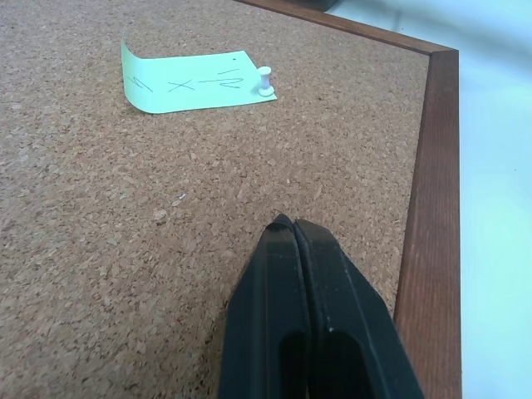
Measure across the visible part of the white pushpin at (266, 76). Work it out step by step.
Real size ~ 1.4 cm
Edge pixels: (266, 66), (266, 96)
Size in pixels = 96 - 66 = 30 px
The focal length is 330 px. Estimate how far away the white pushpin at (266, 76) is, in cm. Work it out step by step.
Distance = focal length * real size / size in pixels = 330 * 1.4 / 30 = 15.4 cm
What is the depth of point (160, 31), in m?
0.194
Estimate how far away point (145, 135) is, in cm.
13.1
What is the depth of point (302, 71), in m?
0.181
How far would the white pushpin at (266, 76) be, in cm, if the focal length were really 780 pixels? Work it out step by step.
Distance = focal length * real size / size in pixels = 780 * 1.4 / 30 = 36.4 cm
